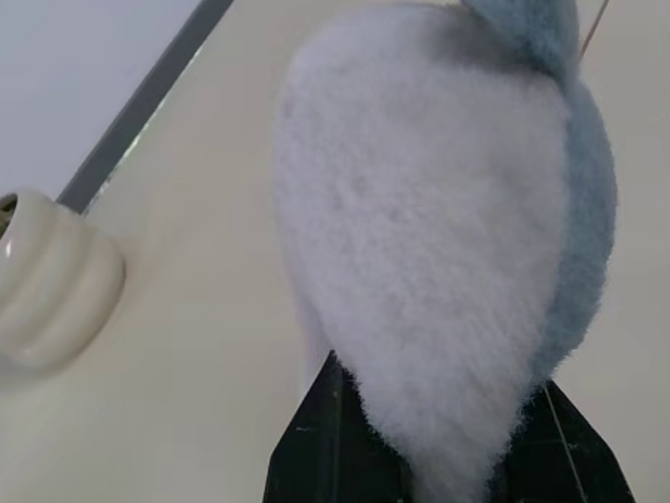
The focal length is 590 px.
Compute the depth of the point at [14, 319] in camera coordinates. Use cm. ~33.5 centimeters
For this image, is the point at [536, 158] less than 10 centimeters away from the camera? True or false? true
Q: distance between the point at [14, 319] and the point at [368, 171] in cm? ~32.9 centimeters
distance from camera to the point at [121, 140] in cm? ~55.5 centimeters
What's the depth to the point at [530, 441] in cm? ~6.0 centimeters
Is the point at [368, 171] less than 3 centimeters away from where the picture was taken? True or false? false
Compute the depth of the point at [557, 402] in camera coordinates. Use cm. ~6.3 centimeters
Between the point at [442, 209] and the point at [530, 441], what's the distance in cm? ~2.6 centimeters
